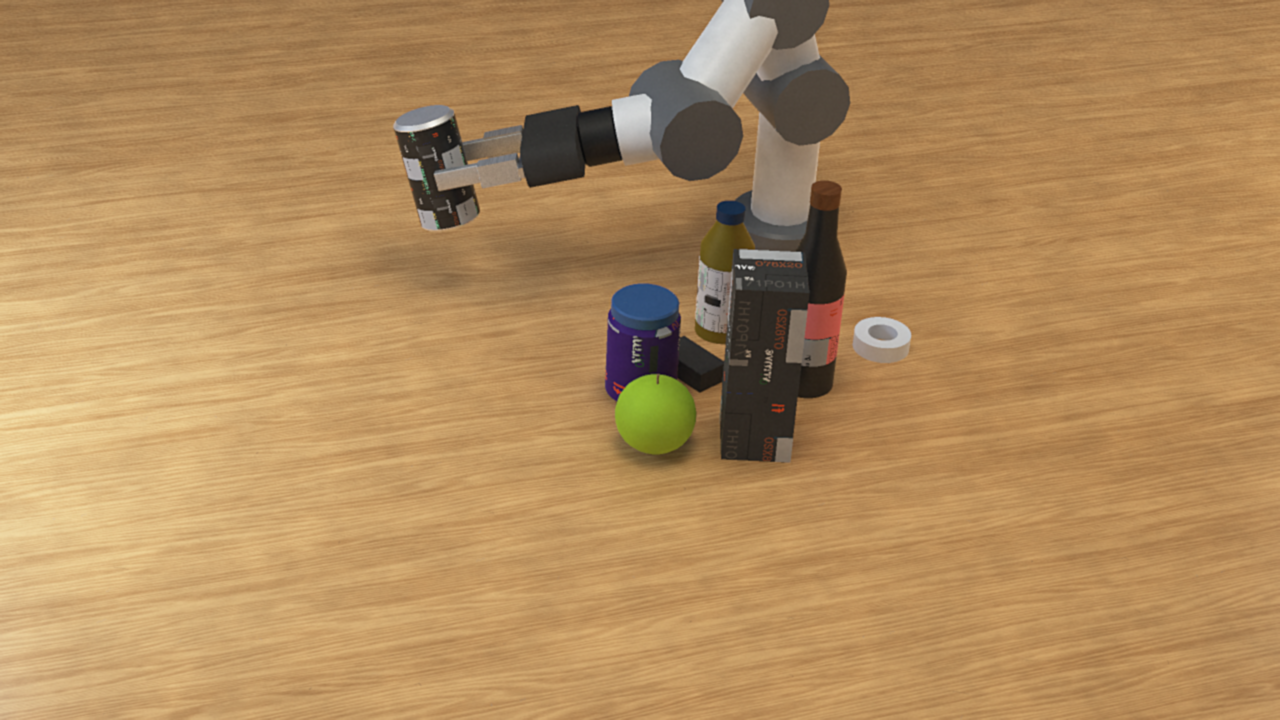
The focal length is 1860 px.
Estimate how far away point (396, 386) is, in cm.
191.0
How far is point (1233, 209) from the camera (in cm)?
230.3
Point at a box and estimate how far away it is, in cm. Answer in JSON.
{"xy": [698, 366], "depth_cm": 192.2}
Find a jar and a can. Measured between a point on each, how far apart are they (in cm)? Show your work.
Jar: at (641, 336), depth: about 184.1 cm
Can: at (428, 155), depth: about 194.5 cm
Offset across the image: about 29.2 cm
Depth offset = 194.5 - 184.1 = 10.4 cm
Straight-line distance = sqrt(offset across the image^2 + depth offset^2) = sqrt(29.2^2 + 10.4^2) = 31.0 cm
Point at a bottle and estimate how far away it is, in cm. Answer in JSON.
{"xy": [719, 270], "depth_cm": 195.2}
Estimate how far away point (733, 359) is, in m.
1.765
